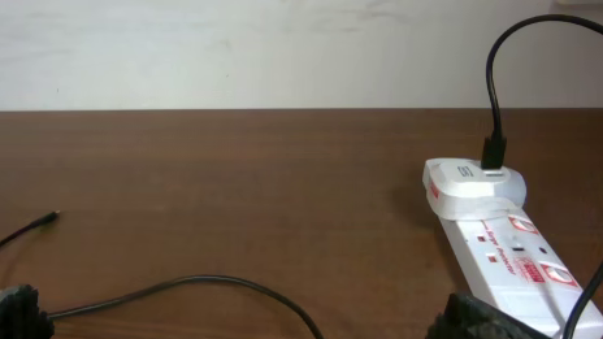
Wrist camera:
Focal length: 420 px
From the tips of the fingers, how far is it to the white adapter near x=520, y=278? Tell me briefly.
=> About 10.8 inches straight-line.
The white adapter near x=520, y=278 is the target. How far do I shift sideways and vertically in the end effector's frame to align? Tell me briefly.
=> The gripper should go 7.5 inches right and 4.9 inches down.
